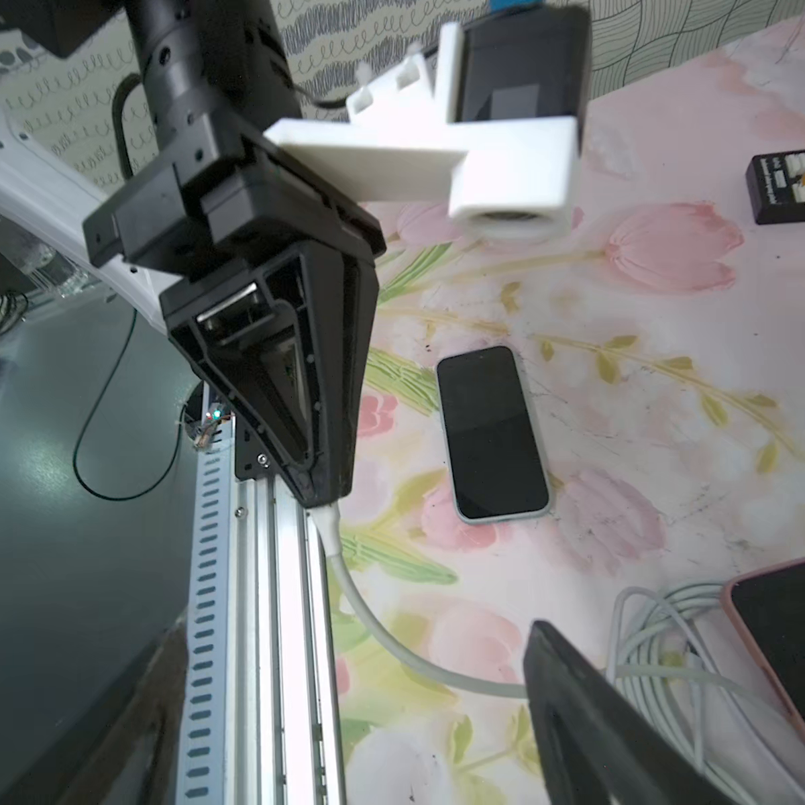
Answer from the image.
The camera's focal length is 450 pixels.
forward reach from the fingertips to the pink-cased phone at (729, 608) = 127 mm
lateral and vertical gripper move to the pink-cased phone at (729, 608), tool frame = right: 225 mm, down: 140 mm
